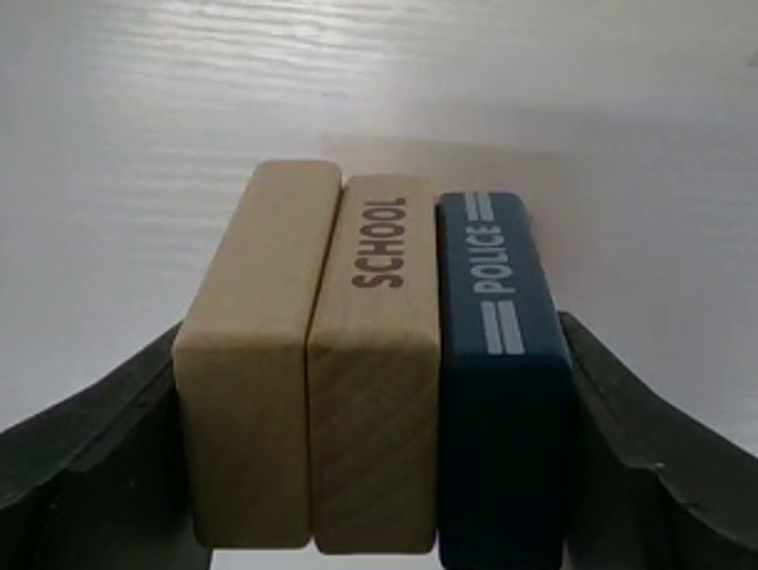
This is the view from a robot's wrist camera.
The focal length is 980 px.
Quick one: is the plain pale wood block at 239,353 under 1 inch wide?
A. No
B. Yes
Answer:
B
